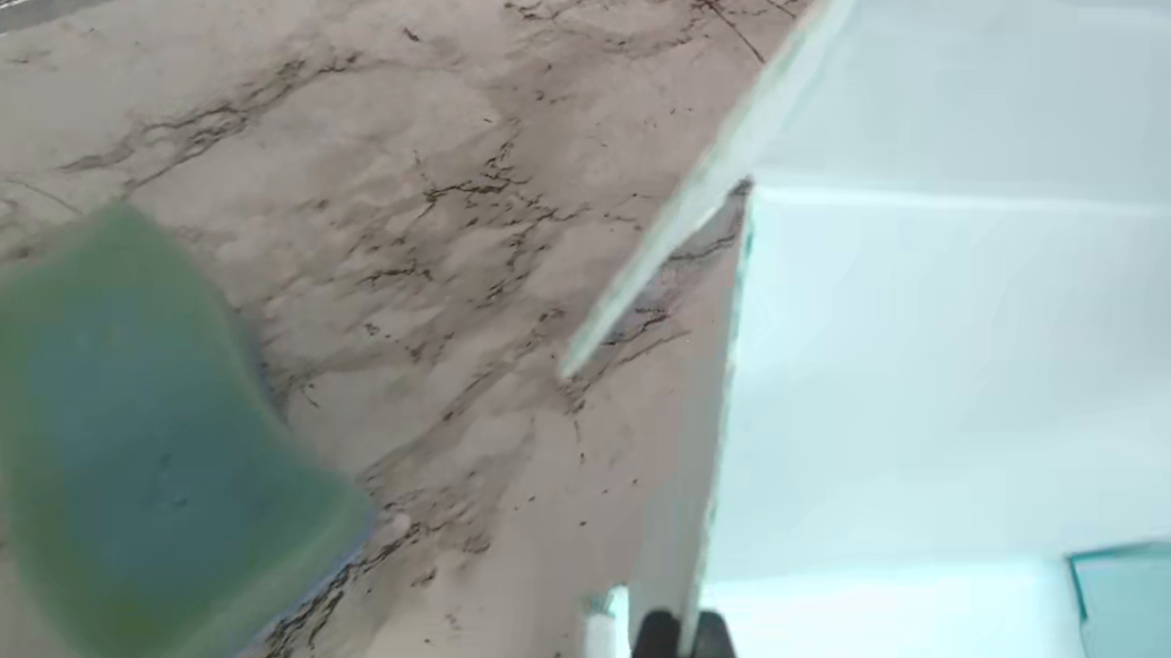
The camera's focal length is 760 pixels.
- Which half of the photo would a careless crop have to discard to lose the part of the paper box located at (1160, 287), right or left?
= right
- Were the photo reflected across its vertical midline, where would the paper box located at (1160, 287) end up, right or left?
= left
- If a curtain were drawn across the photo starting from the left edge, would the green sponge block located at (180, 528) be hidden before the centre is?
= yes
